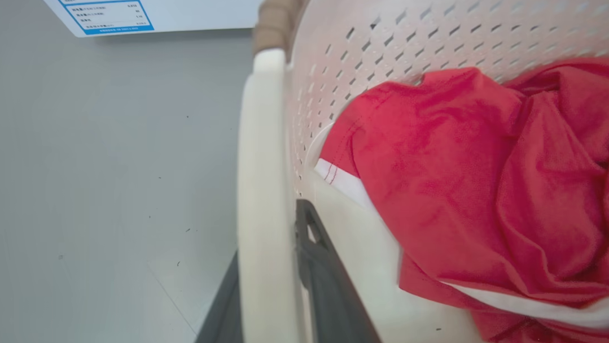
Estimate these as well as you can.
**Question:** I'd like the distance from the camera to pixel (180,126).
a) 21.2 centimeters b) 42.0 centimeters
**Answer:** a

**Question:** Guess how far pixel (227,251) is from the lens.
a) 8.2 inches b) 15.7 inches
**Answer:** a

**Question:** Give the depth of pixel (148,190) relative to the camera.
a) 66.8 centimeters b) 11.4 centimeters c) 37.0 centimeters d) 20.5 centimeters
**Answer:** d

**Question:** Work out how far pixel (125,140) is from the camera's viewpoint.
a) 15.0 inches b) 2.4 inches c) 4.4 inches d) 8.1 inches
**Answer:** d

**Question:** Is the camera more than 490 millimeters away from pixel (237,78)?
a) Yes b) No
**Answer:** b

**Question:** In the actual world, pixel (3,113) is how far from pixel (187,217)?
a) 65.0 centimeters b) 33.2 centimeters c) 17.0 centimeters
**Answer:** c

